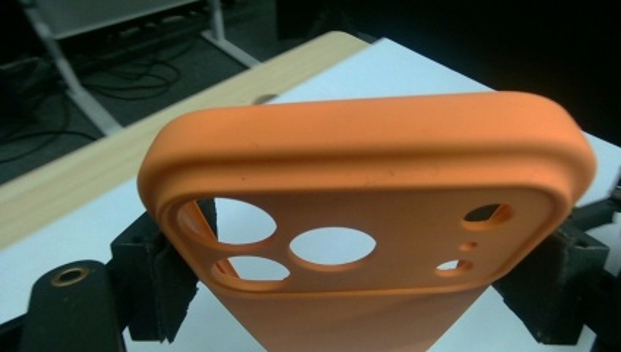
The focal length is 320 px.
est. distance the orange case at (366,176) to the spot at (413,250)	2.4 cm
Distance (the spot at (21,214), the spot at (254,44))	170.0 cm
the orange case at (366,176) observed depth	4.7 cm
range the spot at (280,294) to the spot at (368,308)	2.5 cm
